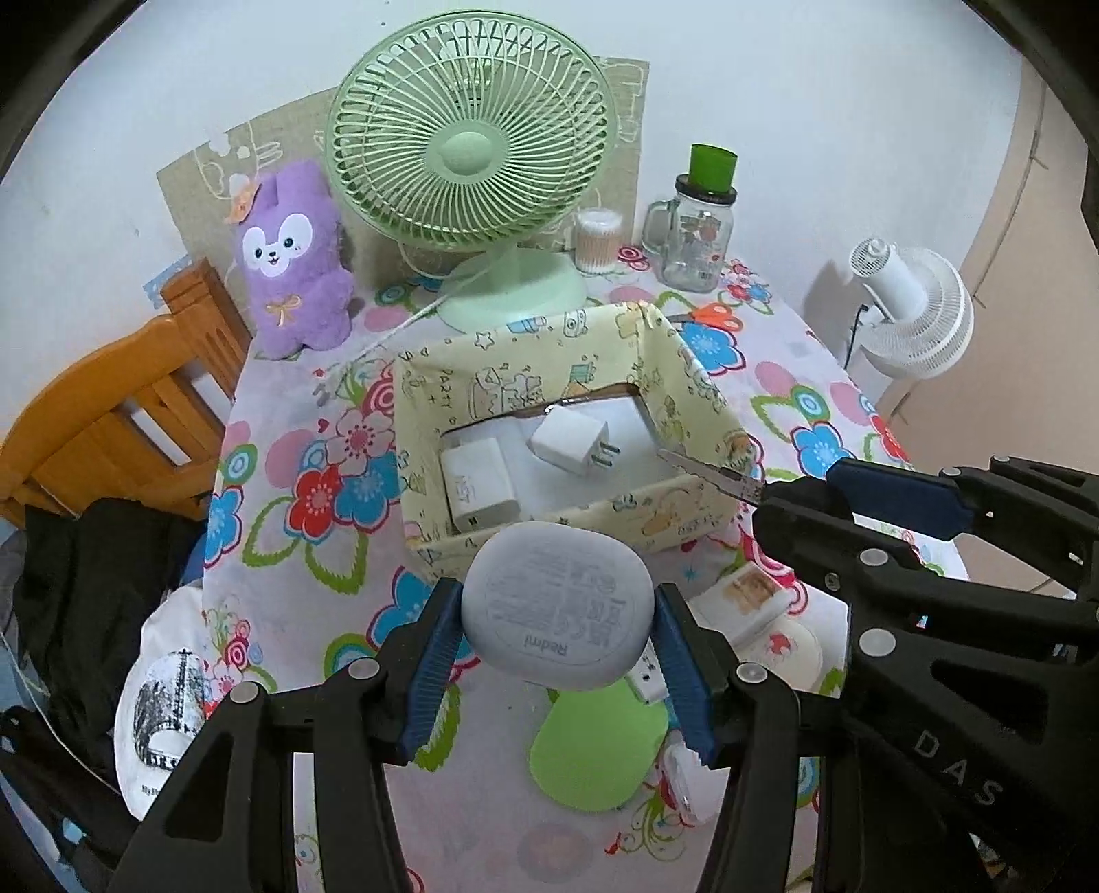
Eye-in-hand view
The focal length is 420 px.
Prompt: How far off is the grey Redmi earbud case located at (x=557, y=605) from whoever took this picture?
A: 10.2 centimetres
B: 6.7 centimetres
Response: A

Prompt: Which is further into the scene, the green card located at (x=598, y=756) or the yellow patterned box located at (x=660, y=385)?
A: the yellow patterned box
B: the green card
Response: A

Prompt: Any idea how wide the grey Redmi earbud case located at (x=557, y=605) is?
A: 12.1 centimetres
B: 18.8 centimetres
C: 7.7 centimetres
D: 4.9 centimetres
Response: D

